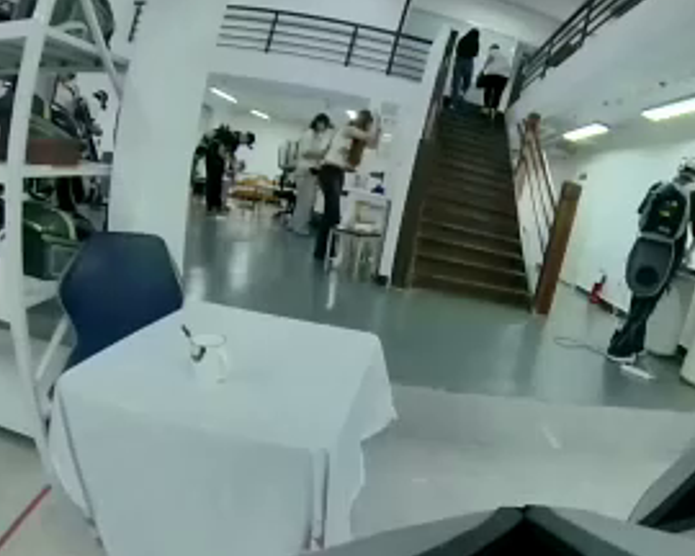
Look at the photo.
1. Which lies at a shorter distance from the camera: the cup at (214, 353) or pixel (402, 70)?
The cup at (214, 353).
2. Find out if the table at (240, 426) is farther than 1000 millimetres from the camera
No.
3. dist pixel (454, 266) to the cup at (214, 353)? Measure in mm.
3007 millimetres.
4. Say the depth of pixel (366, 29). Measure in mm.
6015 millimetres.
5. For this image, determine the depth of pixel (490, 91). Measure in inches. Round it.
215 inches.
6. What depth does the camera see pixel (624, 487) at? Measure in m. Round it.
1.35 metres.
